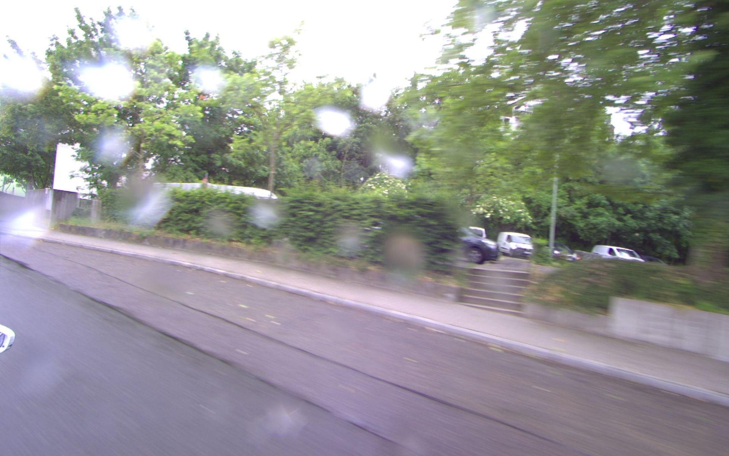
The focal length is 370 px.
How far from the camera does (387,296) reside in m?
8.82

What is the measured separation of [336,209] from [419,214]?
2.70 m

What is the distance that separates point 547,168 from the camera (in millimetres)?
9509

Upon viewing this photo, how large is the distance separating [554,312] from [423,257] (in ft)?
11.2

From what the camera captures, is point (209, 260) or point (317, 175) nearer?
point (209, 260)

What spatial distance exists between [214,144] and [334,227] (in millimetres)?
14989

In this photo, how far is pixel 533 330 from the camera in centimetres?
713

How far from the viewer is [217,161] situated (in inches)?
803

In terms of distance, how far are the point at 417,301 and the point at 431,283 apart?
76 cm

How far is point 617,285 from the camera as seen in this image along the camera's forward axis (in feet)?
24.6

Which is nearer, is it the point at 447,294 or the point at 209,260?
the point at 447,294

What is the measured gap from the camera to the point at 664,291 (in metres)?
7.10

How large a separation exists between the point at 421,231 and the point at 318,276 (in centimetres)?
316

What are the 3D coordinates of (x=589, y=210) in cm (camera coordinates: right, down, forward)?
(1819, -215, 3052)

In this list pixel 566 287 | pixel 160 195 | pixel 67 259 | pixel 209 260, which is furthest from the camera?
pixel 160 195

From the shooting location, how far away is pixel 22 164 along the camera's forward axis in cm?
3752

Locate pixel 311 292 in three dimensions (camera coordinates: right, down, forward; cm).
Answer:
(-123, 115, 834)

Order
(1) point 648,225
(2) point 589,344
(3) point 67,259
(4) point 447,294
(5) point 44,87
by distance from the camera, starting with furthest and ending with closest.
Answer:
1. (1) point 648,225
2. (5) point 44,87
3. (3) point 67,259
4. (4) point 447,294
5. (2) point 589,344

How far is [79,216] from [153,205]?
6.90 metres

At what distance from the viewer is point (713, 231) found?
6.93 meters

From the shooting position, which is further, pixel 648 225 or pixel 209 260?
pixel 648 225

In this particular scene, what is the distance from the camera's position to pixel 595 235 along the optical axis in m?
30.6

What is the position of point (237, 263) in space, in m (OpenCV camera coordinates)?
(-3.97, 0.74, 11.59)
